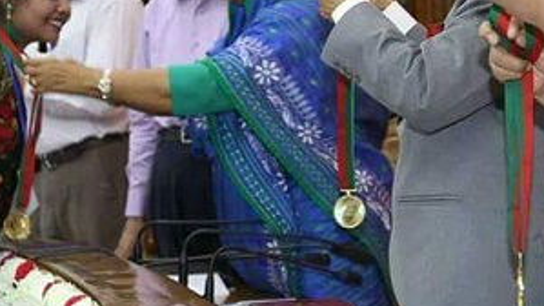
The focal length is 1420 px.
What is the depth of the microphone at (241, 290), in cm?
268.8
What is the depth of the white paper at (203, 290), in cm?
284.6
